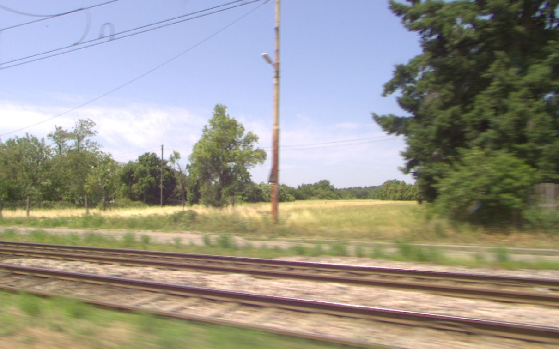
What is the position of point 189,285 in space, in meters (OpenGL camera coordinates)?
(-1.49, -1.76, -7.27)

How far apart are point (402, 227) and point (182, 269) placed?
38.5 ft

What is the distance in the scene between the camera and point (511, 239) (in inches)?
638

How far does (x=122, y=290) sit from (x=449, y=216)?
43.6ft

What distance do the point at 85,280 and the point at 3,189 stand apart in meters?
58.2

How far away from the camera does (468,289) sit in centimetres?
721

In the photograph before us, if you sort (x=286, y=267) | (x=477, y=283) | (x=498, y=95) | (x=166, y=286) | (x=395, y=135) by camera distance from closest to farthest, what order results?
(x=166, y=286)
(x=477, y=283)
(x=286, y=267)
(x=498, y=95)
(x=395, y=135)

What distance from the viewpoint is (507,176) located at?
656 inches

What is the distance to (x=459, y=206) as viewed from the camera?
55.7ft

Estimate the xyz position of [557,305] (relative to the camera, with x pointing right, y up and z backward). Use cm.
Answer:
(385, -178, -675)

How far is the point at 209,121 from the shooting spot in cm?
4472

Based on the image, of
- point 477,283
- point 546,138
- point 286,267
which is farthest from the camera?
point 546,138

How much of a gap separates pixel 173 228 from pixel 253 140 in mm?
23185

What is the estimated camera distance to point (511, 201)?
16.3m

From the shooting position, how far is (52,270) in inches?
335

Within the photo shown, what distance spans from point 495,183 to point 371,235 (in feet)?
14.9

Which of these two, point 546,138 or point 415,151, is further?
point 415,151

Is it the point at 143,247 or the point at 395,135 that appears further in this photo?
the point at 395,135

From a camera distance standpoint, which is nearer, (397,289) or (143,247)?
(397,289)

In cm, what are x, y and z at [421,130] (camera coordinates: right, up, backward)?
(656, 193, -2247)

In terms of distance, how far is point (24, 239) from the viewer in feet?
51.5

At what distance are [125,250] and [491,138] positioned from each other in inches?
592

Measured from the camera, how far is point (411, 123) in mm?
24564
